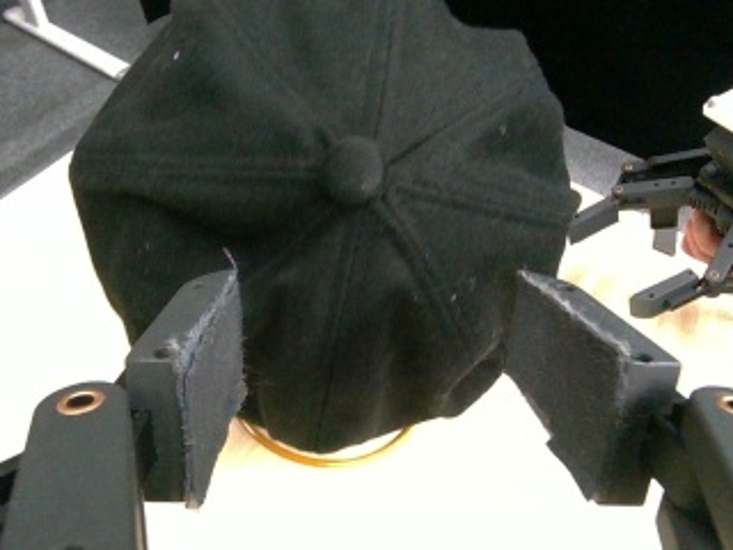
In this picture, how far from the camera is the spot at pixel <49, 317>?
13.7 inches
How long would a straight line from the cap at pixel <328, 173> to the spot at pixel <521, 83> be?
2.9 inches
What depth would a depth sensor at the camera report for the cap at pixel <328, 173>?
5.6 inches
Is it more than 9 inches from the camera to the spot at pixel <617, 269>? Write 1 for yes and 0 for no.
1
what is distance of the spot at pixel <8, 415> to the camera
12.0 inches
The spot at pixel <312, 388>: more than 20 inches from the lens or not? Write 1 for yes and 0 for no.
0
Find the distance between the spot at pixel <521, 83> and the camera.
6.5 inches
